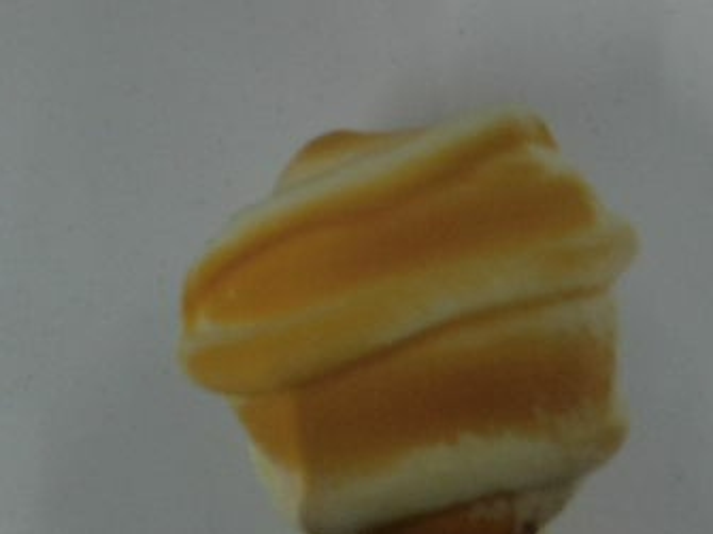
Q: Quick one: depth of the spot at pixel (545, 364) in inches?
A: About 5.0 in.
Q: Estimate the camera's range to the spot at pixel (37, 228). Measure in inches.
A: About 7.2 in.
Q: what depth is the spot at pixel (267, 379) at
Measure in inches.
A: About 5.1 in.
